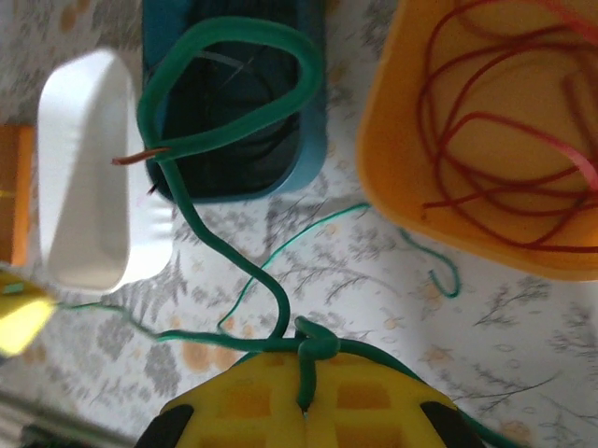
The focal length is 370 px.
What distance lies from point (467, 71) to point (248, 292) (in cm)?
25.8

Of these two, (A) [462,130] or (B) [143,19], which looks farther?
(B) [143,19]

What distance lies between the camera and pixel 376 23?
287 millimetres

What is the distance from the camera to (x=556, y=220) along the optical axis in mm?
226

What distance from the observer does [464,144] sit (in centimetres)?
25.3

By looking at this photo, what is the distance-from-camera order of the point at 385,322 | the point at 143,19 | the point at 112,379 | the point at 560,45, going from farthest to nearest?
the point at 112,379 > the point at 143,19 > the point at 385,322 > the point at 560,45

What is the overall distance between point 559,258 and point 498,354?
0.089 metres

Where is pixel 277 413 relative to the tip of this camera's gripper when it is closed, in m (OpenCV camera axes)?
(-0.005, -0.004, -0.032)

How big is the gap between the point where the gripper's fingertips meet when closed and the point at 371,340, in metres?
0.212

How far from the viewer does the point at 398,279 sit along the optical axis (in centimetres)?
28.0

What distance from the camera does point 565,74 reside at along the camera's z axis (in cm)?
22.4

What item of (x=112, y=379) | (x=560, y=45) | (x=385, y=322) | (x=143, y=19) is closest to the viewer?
(x=560, y=45)

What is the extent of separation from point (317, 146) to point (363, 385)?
21.9 centimetres

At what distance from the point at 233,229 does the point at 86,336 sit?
28.7 centimetres

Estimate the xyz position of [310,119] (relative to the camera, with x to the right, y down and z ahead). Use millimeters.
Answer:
(6, -72, 251)

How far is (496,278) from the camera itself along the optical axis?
9.72 inches

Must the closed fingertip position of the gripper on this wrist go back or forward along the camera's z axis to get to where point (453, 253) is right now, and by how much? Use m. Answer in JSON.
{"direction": "forward", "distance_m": 0.167}

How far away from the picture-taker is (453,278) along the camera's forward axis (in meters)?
0.260

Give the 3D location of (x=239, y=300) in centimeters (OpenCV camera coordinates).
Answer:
(-6.0, 7.4, 35.2)

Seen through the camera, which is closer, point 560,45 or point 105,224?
point 560,45

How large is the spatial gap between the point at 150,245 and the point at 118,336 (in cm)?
16.3

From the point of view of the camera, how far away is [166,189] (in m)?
0.314

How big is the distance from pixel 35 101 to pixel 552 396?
0.702 m

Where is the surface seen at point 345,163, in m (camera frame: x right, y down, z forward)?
(0.036, -0.049, 0.301)

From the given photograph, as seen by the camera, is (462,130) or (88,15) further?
(88,15)

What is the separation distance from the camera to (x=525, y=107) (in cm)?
23.5

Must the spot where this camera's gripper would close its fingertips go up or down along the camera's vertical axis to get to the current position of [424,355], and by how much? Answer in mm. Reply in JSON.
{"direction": "down", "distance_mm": 62}
